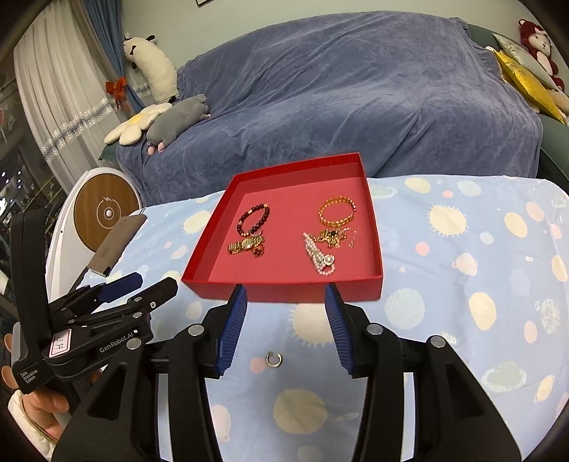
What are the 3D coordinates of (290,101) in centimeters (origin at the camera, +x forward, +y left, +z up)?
(87.3, -2.3, 58.6)

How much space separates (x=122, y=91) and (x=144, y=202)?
0.966 meters

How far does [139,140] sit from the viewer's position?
1.020 meters

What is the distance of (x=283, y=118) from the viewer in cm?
76.3

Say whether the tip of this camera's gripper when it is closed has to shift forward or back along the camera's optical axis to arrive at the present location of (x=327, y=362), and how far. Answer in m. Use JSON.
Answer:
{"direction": "forward", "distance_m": 0.058}

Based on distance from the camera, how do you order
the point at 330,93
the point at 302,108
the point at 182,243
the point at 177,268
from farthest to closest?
the point at 330,93 > the point at 302,108 > the point at 182,243 > the point at 177,268

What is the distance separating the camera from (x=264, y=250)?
31.9cm

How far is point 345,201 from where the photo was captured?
334 mm

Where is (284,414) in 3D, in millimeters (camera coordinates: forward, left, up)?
(157, 1, -178)

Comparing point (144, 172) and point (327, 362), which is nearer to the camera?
point (327, 362)

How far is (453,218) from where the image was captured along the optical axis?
0.824ft

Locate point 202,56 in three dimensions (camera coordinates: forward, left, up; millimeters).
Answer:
(1103, 586, 1235)

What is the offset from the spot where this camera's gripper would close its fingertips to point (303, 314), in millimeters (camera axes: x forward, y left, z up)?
(105, -19, -58)

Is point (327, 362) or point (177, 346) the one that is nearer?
point (177, 346)

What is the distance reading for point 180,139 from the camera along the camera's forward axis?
39.54 inches

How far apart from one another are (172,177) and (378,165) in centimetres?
96.0

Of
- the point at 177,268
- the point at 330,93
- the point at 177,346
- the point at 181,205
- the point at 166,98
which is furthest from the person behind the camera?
the point at 166,98

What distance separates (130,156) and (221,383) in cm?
131.8

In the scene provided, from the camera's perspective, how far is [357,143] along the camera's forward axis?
697mm

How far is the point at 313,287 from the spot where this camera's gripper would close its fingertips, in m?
0.086

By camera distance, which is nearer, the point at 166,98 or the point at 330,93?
the point at 330,93

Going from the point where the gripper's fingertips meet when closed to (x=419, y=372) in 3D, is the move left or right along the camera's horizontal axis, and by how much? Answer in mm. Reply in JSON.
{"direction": "right", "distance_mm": 50}

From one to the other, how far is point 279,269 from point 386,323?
152 mm

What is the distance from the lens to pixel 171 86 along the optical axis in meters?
1.296

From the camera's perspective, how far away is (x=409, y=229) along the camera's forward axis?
0.267 metres

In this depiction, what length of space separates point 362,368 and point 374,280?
0.135 metres

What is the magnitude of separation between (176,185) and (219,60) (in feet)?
3.004
